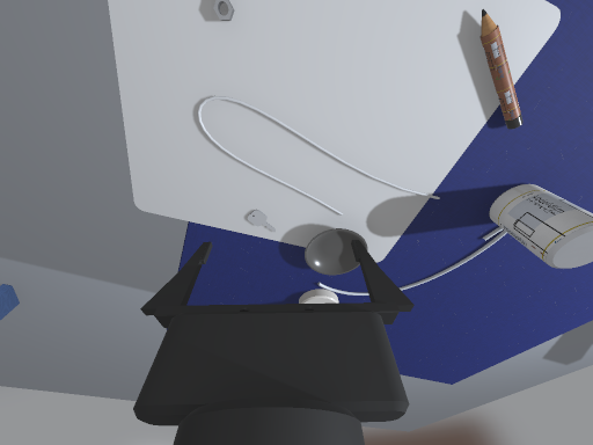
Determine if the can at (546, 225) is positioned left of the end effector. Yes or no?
No.
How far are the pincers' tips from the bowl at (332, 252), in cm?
25.8
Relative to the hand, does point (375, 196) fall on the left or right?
right
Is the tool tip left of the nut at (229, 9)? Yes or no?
No.
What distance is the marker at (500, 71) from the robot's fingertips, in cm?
30.6
